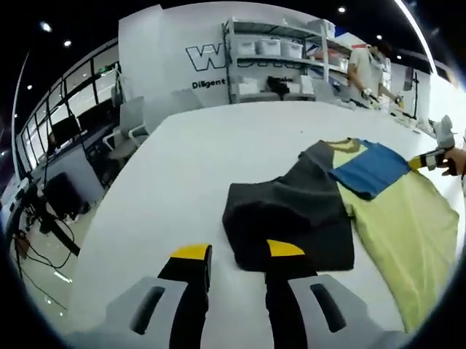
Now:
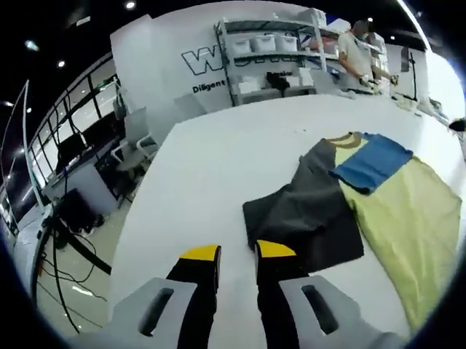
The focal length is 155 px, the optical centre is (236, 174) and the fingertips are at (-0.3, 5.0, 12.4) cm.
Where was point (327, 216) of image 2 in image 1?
[322, 219]
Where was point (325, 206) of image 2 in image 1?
[322, 207]
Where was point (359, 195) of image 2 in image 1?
[358, 200]
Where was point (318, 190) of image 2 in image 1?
[315, 190]
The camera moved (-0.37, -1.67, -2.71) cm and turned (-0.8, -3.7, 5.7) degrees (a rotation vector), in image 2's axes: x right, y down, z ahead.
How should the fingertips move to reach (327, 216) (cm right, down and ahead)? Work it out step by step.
Same point in image 1: (322, 219)
Lens distortion: too large to triangulate
Depth ≈ 17.7 cm
Right of the camera ≈ 12.3 cm
Down from the camera ≈ 5.6 cm
From the fingertips = (right, down, depth) - fingertips = (12.3, 5.6, 17.7) - (-0.3, 5.0, 12.4) = (12.6, 0.6, 5.3) cm
Between the fingers? no
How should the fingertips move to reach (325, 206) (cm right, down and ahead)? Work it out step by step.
Same point in image 1: (322, 207)
Lens distortion: too large to triangulate
Depth ≈ 19.0 cm
Right of the camera ≈ 12.7 cm
Down from the camera ≈ 4.5 cm
From the fingertips = (right, down, depth) - fingertips = (12.7, 4.5, 19.0) - (-0.3, 5.0, 12.4) = (13.0, -0.5, 6.6) cm
Between the fingers? no
